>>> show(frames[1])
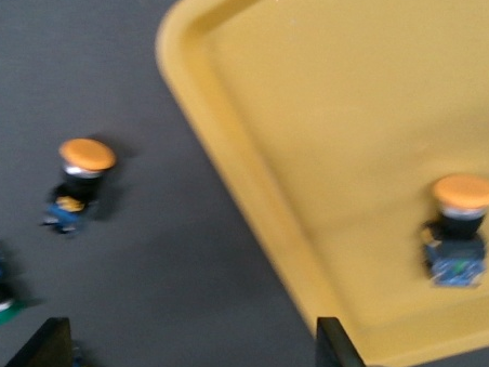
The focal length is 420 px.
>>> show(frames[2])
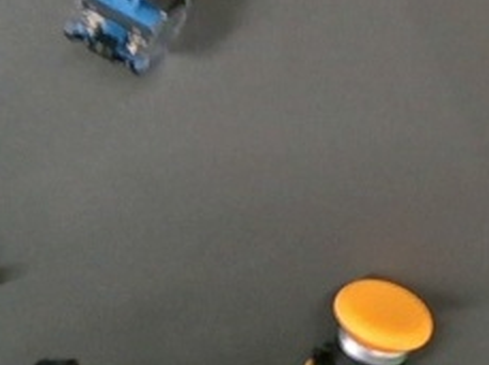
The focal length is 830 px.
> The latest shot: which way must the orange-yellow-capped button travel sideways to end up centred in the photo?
Left
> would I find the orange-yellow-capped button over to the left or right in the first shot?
Left
